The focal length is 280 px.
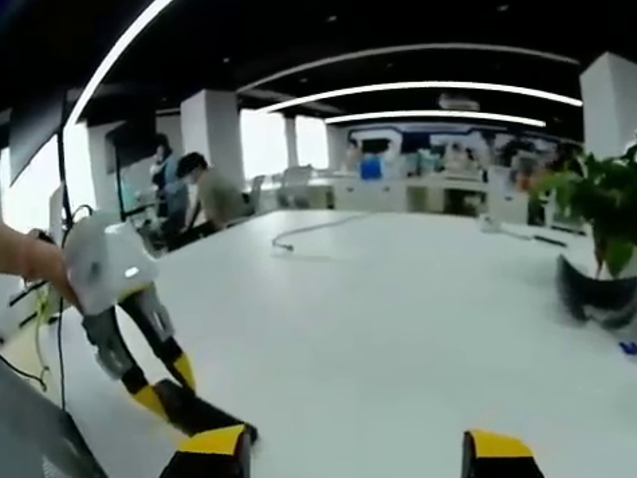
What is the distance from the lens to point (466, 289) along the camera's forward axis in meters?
0.434

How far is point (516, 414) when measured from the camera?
177mm

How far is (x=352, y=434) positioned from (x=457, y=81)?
5.218 m

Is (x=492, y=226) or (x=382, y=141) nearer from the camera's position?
(x=492, y=226)

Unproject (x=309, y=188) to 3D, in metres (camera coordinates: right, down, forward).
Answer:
(-0.111, -0.564, 3.147)

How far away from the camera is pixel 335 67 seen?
385.6 cm

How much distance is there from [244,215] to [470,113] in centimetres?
487.5

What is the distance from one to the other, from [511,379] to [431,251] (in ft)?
1.413

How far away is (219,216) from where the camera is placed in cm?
215.7

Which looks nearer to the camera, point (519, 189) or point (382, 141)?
point (519, 189)

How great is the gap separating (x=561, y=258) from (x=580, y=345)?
15.0cm

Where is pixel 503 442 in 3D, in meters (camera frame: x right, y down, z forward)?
(0.065, 0.070, 0.065)

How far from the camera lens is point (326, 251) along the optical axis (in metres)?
0.693

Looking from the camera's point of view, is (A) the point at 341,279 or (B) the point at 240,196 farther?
(B) the point at 240,196

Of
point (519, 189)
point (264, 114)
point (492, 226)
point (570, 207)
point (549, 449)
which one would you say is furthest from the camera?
point (264, 114)

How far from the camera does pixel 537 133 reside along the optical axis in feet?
13.509

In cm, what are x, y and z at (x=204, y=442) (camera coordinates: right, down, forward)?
(-4.5, 7.0, 7.7)

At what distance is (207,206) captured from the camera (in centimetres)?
213.1

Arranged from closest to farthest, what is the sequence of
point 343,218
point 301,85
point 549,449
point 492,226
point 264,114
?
point 549,449 → point 492,226 → point 343,218 → point 301,85 → point 264,114

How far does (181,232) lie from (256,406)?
2401 mm

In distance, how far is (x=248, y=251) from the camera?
774 millimetres

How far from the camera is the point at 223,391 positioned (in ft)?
0.872

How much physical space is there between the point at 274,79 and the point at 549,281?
465.4cm
